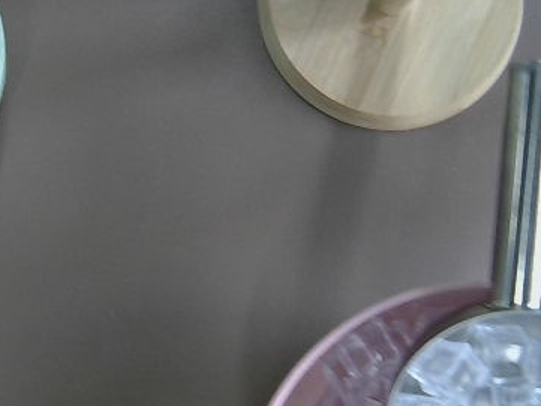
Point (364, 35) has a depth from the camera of 40 centimetres.
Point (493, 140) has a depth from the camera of 41 centimetres.
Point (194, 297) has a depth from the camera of 38 centimetres.
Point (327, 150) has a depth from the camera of 40 centimetres.
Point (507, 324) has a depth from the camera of 29 centimetres.
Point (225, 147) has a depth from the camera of 39 centimetres.
